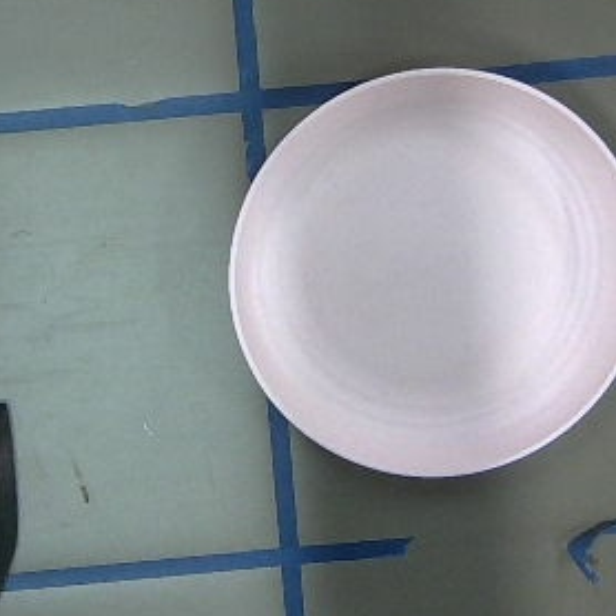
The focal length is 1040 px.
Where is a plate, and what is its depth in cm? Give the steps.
Location: (439, 251)
Opposite edges: (291, 419), (585, 125)
Span in the image = √((585 - 291)² + (419 - 125)²) = 416 px
Real span ≈ 19.4 cm
Distance = focal length · real span / span in the image = 1040 · 19.4 / 416 = 48.5 cm
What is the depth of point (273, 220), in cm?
49.1
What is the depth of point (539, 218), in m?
0.501
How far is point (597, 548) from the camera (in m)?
0.534
